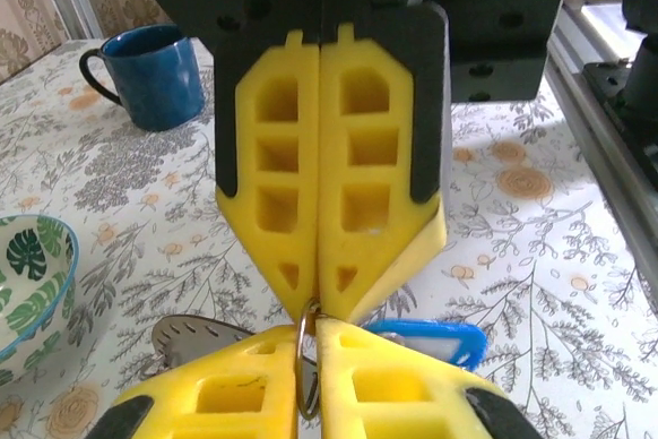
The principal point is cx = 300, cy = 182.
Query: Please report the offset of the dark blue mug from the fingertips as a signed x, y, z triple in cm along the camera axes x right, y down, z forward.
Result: (-14.1, -14.6, 31.9)
